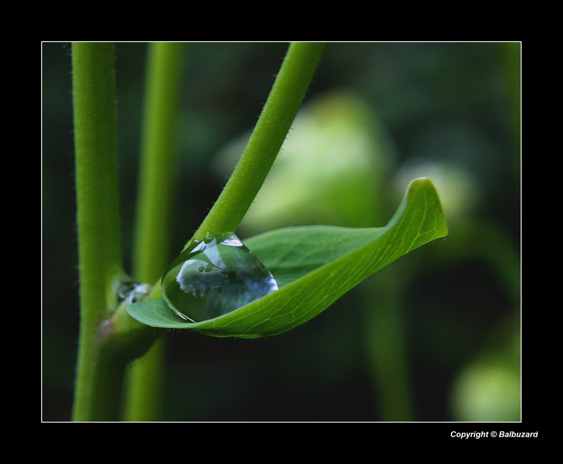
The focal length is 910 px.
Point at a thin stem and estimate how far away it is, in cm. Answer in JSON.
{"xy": [94, 225], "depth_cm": 7.1}
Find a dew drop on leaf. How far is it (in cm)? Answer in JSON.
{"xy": [215, 279], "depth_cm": 7.0}
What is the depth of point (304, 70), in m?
0.064
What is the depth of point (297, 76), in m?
0.064
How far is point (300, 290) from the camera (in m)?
0.063
